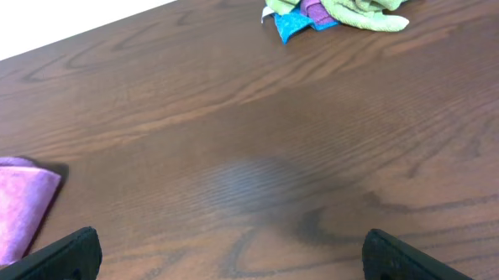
What's the approach-axis offset to the blue cloth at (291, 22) from the fingertips? -> The approach depth from the fingertips to the blue cloth is about 421 mm.
How far must I translate sideways so my jaws align with the blue cloth? -> For the fingers to line up with the blue cloth, the hand should shift 101 mm to the right.
Along the tool's up/down axis, how far is the blue cloth from the gripper's pointing line? -> The gripper's vertical error to the blue cloth, expressed in its own frame, is 77 mm up.
